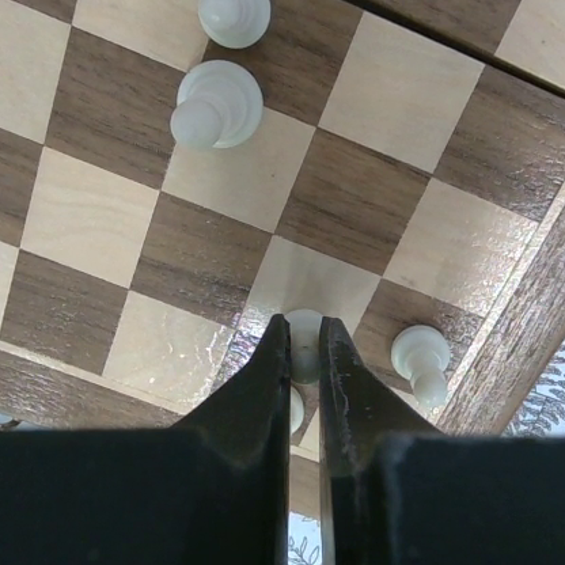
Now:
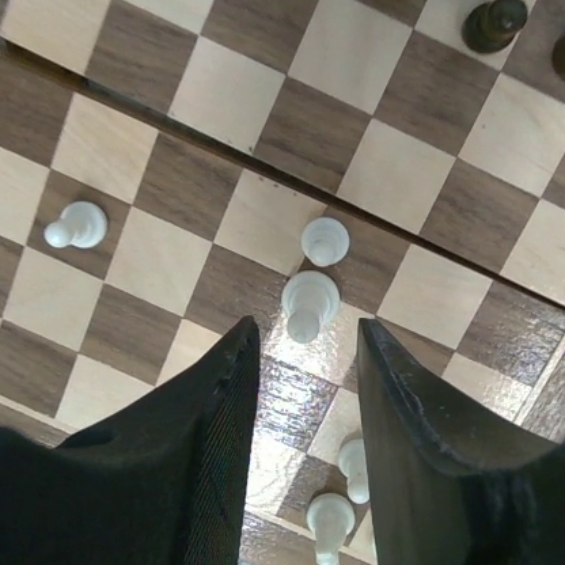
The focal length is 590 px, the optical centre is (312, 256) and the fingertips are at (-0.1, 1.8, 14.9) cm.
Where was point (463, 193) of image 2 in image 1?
out of view
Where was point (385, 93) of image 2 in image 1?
out of view
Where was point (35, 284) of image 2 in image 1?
out of view
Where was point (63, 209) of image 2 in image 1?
out of view
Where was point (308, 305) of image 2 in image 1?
[217, 110]
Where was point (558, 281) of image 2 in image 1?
out of view
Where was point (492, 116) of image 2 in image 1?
out of view
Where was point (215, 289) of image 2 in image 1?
[83, 100]
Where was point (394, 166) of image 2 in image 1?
out of view
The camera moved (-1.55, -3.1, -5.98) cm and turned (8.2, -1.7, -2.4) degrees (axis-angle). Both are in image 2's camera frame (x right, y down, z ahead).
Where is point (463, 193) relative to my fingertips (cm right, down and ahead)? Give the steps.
Same point in image 1: out of view, so can't triangulate
Depth by eye ≈ 19.4 cm
Right of the camera = (x - centre x) · depth / focal length = (463 - 312) · 19.4 / 590 = 5.0 cm
Down from the camera = (y - centre y) · depth / focal length = (193 - 256) · 19.4 / 590 = -2.1 cm
Offset = (right, down, depth) - fingertips = (5.0, -2.1, 19.4) - (-0.1, 1.8, 14.9) = (5.1, -3.9, 4.5) cm
Is that point where the fingertips would close? no
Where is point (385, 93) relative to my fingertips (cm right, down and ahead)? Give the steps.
Same point in image 1: out of view, so can't triangulate
Depth by eye ≈ 18.9 cm
Right of the camera = (x - centre x) · depth / focal length = (385 - 312) · 18.9 / 590 = 2.3 cm
Down from the camera = (y - centre y) · depth / focal length = (93 - 256) · 18.9 / 590 = -5.2 cm
Offset = (right, down, depth) - fingertips = (2.3, -5.2, 18.9) - (-0.1, 1.8, 14.9) = (2.4, -7.0, 4.0) cm
Is that point where the fingertips would close? no
